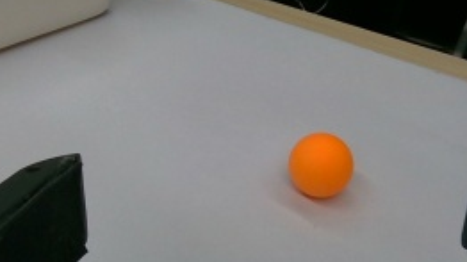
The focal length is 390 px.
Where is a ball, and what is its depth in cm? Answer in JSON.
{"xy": [321, 164], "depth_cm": 22.2}
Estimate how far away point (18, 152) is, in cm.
26.8
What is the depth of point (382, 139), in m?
0.285
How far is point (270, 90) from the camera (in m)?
0.336
